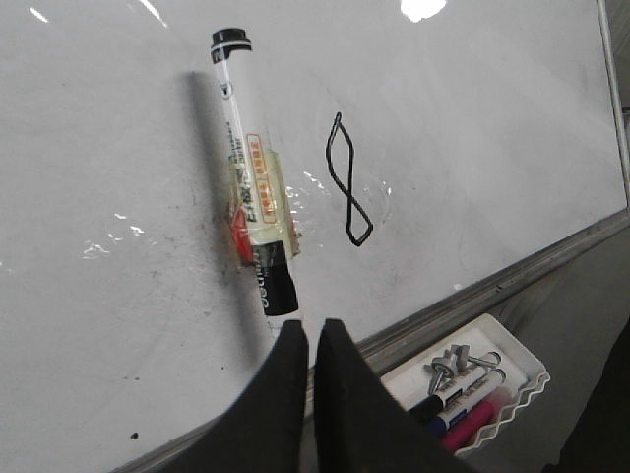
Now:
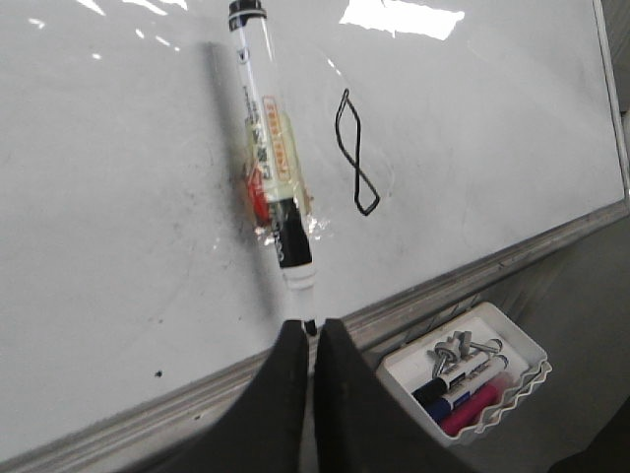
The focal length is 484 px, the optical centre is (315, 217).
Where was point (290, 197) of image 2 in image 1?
[276, 241]
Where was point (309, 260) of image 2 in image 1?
[295, 308]
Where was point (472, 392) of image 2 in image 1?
[468, 410]
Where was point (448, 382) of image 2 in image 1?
[444, 400]
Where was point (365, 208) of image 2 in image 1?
[357, 238]
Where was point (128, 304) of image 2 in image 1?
[100, 361]
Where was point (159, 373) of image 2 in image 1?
[136, 435]
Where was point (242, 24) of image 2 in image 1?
[225, 56]
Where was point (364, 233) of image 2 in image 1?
[356, 264]
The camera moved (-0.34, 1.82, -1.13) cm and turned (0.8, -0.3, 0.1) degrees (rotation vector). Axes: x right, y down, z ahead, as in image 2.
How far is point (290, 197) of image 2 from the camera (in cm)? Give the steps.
Same point in image 1: (276, 241)
Lens distortion: small
With the camera's turn undone = (276, 241) rotated by (-0.8, 0.3, -0.1) degrees = (279, 248)
Parallax in y = 248 - 197 = 51 px
Pixels from centre = 248 - 217 = 31 px
Depth = (focal length * move down - pixels from centre * move ahead) / parallax = (484 * 1.82 - 31 * (-1.13)) / 51 = (880.88 - (-35.03)) / 51 = 915.91 / 51 = 18.0 cm
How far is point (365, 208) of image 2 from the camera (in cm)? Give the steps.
Same point in image 1: (357, 238)
Lens distortion: small
With the camera's turn undone = (357, 238) rotated by (-0.8, 0.3, -0.1) degrees = (360, 245)
Parallax in y = 245 - 208 = 37 px
Pixels from centre = 245 - 217 = 28 px
Depth = (focal length * move down - pixels from centre * move ahead) / parallax = (484 * 1.82 - 28 * (-1.13)) / 37 = (880.88 - (-31.64)) / 37 = 912.52 / 37 = 24.7 cm
